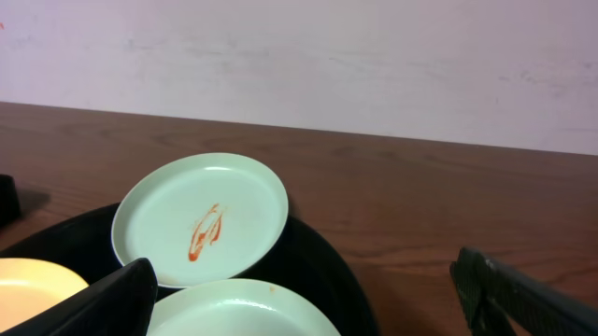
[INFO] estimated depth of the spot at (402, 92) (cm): 56.7
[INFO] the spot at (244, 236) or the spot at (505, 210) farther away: spot at (505, 210)
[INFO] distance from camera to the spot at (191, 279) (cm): 28.3
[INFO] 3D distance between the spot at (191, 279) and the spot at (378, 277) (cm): 18.4
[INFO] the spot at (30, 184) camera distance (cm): 41.6
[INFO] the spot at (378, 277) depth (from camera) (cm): 30.6
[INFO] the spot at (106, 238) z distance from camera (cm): 32.7
